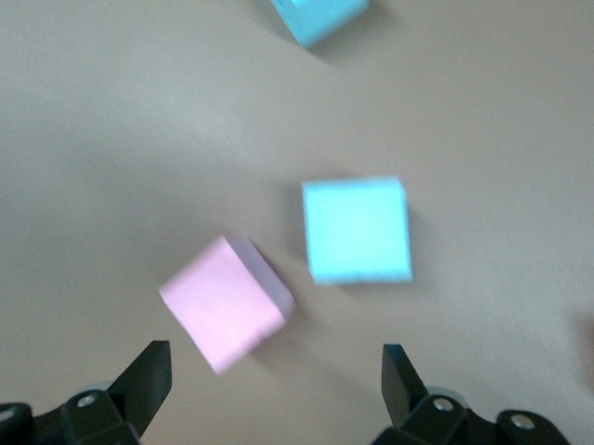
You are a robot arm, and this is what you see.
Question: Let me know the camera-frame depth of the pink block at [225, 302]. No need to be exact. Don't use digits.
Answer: twenty-four centimetres

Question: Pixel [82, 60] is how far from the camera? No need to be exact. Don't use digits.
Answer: thirty-one centimetres

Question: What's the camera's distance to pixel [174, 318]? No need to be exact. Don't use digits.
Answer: thirty centimetres

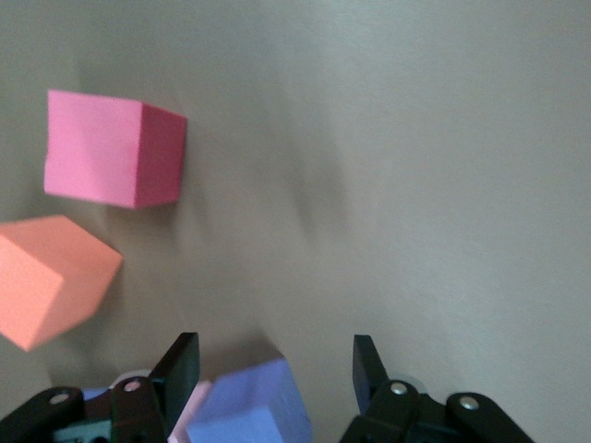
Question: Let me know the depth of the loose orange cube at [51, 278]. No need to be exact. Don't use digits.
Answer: twenty-two centimetres

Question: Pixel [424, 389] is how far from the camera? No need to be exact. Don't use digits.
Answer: twenty-six centimetres

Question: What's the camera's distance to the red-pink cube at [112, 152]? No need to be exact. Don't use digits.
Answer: twenty centimetres

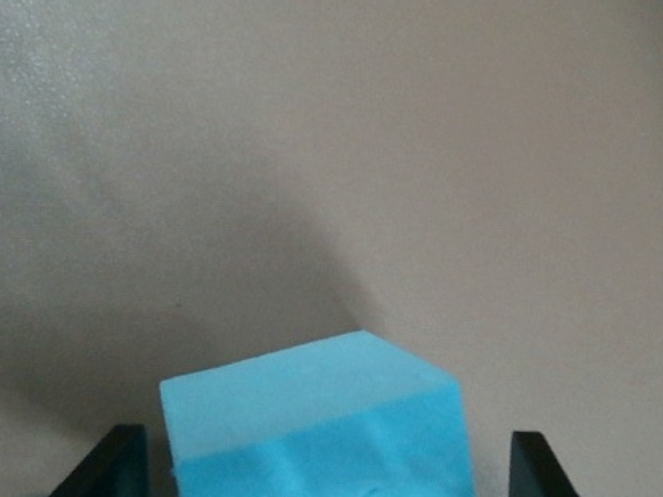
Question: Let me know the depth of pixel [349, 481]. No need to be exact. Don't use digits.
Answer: thirteen centimetres

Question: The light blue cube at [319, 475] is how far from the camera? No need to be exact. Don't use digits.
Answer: twelve centimetres

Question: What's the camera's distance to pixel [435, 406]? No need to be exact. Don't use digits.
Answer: thirteen centimetres

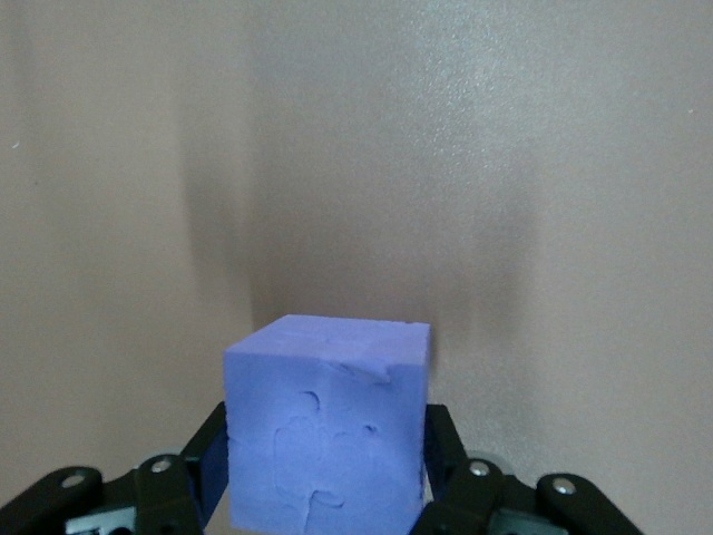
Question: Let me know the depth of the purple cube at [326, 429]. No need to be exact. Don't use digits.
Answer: thirteen centimetres

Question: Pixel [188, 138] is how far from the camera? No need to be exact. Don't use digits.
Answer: nineteen centimetres

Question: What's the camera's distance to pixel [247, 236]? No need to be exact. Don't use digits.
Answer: nineteen centimetres

